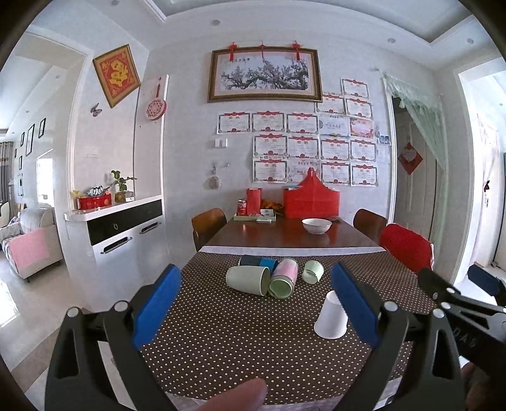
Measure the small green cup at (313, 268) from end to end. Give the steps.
Physical size: about 7.5 cm
Edge pixels: (309, 284), (316, 260)
Size in pixels = sqrt((316 - 309)^2 + (284 - 260)^2) = 25 px
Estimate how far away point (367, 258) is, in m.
0.69
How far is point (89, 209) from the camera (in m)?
0.93
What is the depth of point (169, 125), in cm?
158.7
